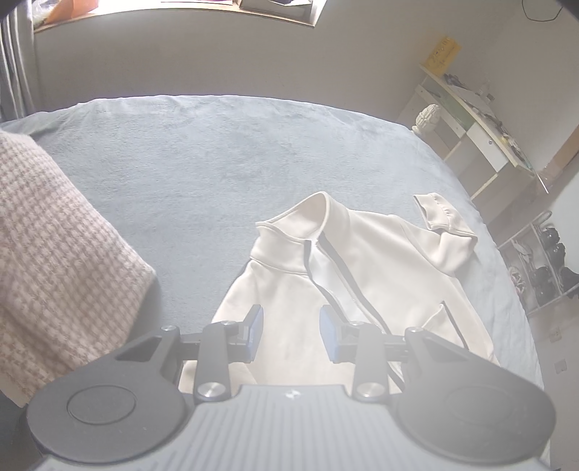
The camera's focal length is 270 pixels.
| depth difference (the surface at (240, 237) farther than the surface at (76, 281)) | 0.18 m |
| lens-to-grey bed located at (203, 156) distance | 0.45 m |
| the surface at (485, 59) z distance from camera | 1.10 m |
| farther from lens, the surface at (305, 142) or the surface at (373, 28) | The surface at (373, 28) |
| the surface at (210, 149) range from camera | 0.46 m |
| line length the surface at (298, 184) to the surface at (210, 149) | 0.18 m |
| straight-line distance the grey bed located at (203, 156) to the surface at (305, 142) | 0.22 m |
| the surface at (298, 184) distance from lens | 0.48 m |
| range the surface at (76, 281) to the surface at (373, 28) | 1.58 m |
